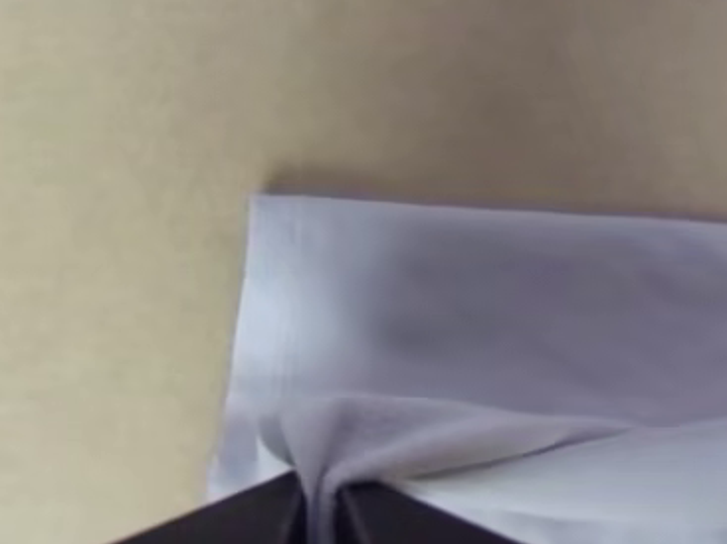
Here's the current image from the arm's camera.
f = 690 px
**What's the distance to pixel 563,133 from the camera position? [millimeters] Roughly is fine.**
238

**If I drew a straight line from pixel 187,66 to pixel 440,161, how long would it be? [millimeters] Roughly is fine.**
90

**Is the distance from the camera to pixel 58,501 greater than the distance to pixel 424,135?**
no

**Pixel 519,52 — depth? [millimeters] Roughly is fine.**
242

